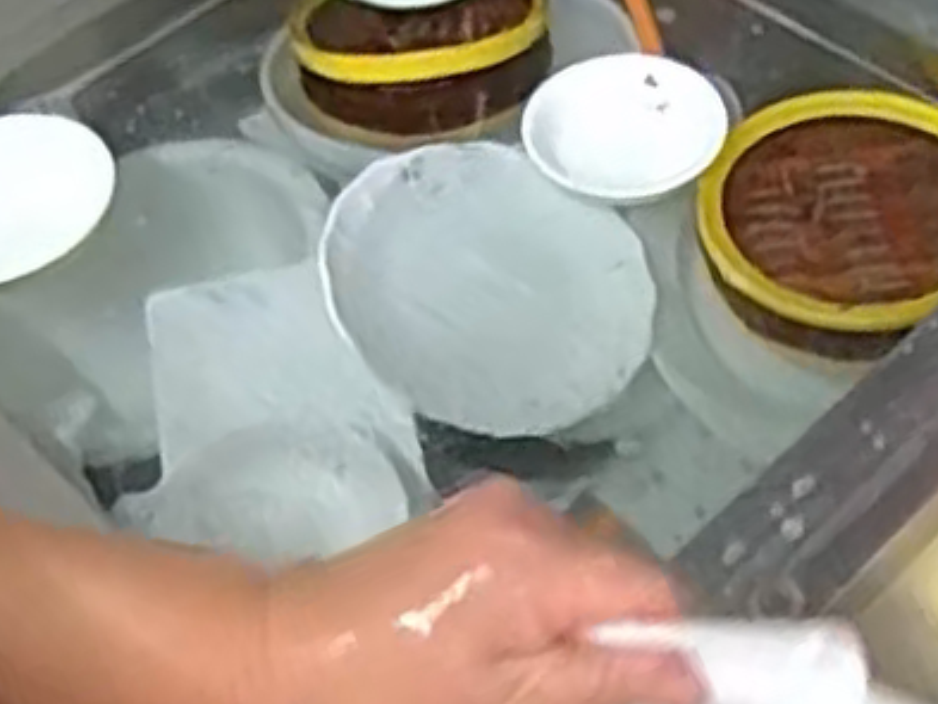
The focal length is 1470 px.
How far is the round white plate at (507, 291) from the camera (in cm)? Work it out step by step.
Edge pixels: (322, 289), (656, 289)
Physical size ~ 18.1 cm
Apparent size = 656 - 322 = 334 px
Depth = focal length * physical size / apparent size = 1470 * 18.1 / 334 = 79.7 cm
